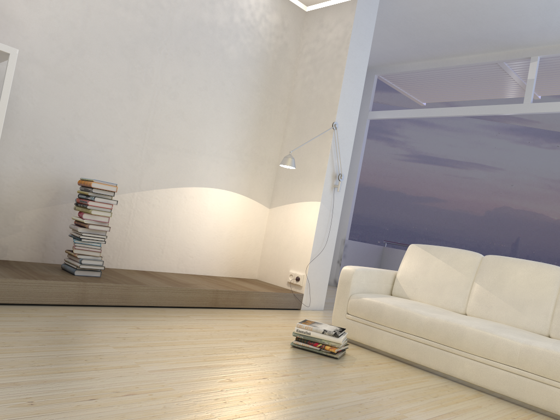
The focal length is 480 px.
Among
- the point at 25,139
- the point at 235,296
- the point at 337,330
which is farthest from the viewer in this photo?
the point at 235,296

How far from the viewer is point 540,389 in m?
2.72

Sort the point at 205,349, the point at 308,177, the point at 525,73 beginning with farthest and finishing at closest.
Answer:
the point at 525,73, the point at 308,177, the point at 205,349

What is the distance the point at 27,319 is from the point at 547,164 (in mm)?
11055

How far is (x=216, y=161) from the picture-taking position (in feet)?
15.6

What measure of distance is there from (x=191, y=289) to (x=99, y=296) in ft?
2.47

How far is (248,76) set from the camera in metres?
4.92

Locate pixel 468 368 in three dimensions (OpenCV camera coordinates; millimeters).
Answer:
(1173, 986, 3010)

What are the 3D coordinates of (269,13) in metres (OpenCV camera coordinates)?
(-0.11, -2.04, 5.04)

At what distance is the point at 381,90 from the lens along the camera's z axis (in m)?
11.6

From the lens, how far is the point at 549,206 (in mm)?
10738

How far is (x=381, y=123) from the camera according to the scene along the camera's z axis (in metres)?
11.2

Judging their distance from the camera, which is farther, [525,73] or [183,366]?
[525,73]

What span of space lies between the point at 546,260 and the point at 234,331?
378 inches

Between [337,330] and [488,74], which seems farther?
[488,74]

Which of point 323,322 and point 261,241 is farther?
point 261,241

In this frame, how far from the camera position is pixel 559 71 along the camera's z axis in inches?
256

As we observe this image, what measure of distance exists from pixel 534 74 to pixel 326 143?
3150 millimetres

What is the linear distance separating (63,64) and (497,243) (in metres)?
9.81

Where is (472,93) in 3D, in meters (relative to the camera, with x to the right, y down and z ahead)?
(3.15, -1.90, 7.95)

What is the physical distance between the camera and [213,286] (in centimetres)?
416

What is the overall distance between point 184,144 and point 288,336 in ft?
6.69

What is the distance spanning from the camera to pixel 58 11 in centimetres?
361
